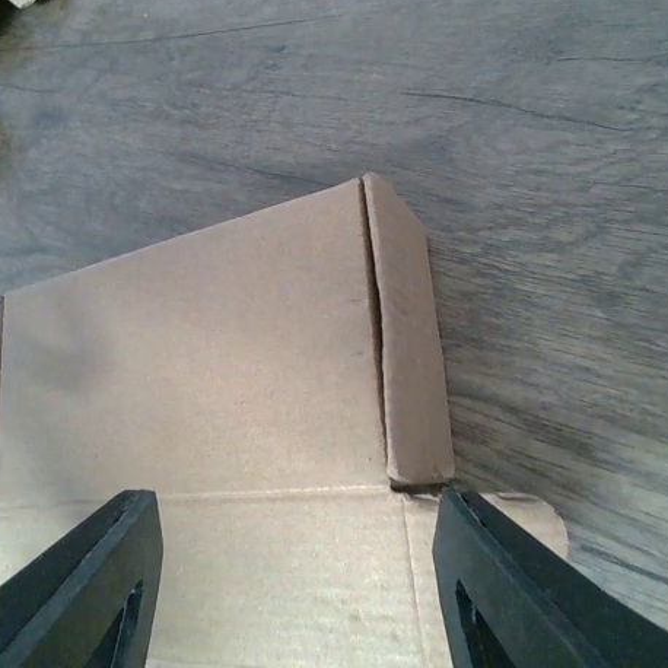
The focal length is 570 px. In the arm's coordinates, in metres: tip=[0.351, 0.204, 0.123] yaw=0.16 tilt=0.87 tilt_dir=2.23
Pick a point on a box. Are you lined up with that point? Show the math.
Box: at (244, 368)
Where the gripper would land, going straight down: (412, 513)
Offset right in the picture: about -0.050 m
Offset up in the picture: about 0.042 m
Picture right, in the arm's axes = (cos(yaw), sin(yaw)) = (cos(0.16), sin(0.16)) = (0.987, 0.159)
Picture up, in the arm's axes = (-sin(yaw), cos(yaw)) = (-0.159, 0.987)
Move = offset right * picture right + offset up * picture up = -0.050 * (0.987, 0.159) + 0.042 * (-0.159, 0.987) = (-0.056, 0.034) m
Target = tip + move = (0.351, 0.204) + (-0.056, 0.034) = (0.295, 0.238) m
Distance to move = sqrt((-0.056)^2 + 0.034^2) = 0.066 m
Lined up (within 0.02 m)? 0.066 >= 0.02, so no
